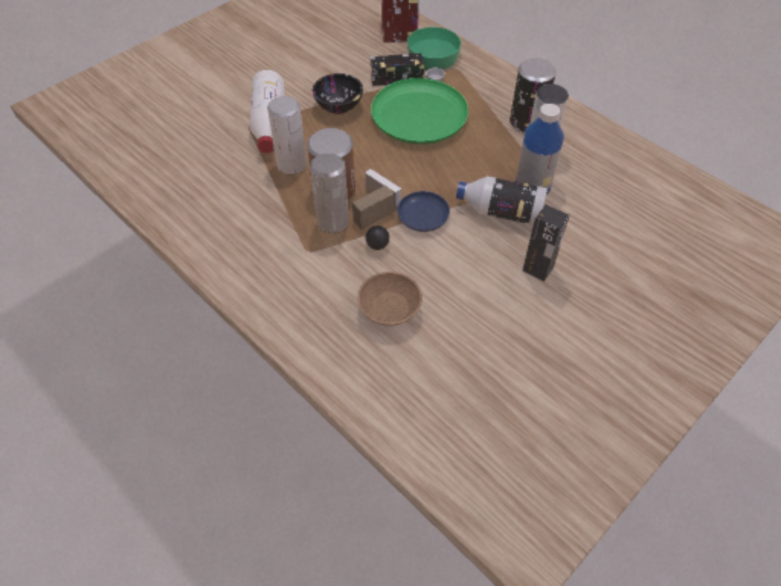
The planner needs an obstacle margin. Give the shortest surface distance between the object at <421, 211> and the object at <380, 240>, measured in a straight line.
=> 4cm
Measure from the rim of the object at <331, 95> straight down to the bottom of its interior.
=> 4cm
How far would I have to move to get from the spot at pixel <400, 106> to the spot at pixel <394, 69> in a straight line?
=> 8cm
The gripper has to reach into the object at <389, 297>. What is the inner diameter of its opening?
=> 9cm
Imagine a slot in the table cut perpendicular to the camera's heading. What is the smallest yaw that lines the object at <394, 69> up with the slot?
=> 7 degrees
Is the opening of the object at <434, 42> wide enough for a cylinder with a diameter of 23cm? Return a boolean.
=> false
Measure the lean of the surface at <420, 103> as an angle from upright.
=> 90 degrees
